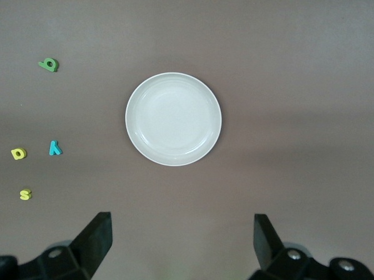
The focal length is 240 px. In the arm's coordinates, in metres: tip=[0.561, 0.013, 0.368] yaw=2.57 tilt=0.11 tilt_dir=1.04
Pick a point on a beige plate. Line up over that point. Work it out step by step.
Beige plate: at (173, 118)
Where the gripper would land: (193, 119)
Offset right in the image ≈ -0.043 m
Offset up in the image ≈ 0.003 m
Image right, in the arm's axes = (cos(yaw), sin(yaw)) = (cos(2.57), sin(2.57)) = (-0.841, 0.541)
Image up, in the arm's axes = (-sin(yaw), cos(yaw)) = (-0.541, -0.841)
Move = offset right × image right + offset up × image up = -0.043 × (-0.841, 0.541) + 0.003 × (-0.541, -0.841) = (0.035, -0.026) m
Target = tip + move = (0.561, 0.013) + (0.035, -0.026) = (0.596, -0.013) m
Distance to move = √(0.035² + (-0.026)²) = 0.044 m
Lined up before moving (within 0.02 m)? 0.044 ≥ 0.02, so no
